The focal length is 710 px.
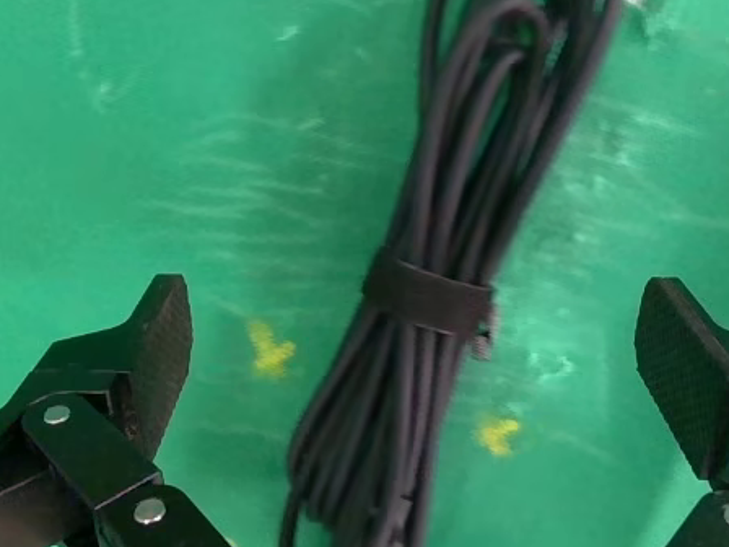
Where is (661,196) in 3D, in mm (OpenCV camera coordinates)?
(73, -19, 173)

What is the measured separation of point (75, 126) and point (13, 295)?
0.157 feet

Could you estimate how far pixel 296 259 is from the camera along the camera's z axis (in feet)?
0.59

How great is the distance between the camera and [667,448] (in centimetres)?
18.6

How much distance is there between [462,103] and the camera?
15.2 centimetres

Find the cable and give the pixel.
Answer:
[500,98]

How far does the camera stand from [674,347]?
13.8 centimetres

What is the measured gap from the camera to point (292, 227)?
180 millimetres

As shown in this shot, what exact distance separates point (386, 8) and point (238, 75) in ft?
0.13

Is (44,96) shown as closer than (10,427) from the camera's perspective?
No

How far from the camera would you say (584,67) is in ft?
0.51

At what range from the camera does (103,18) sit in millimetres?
172

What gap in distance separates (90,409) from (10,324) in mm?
97

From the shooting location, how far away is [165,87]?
0.17m

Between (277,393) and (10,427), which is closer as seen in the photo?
(10,427)

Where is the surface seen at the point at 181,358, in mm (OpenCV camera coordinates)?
(-39, 18, 151)

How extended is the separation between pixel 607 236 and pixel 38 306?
14.8 cm

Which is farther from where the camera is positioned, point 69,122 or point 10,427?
point 69,122
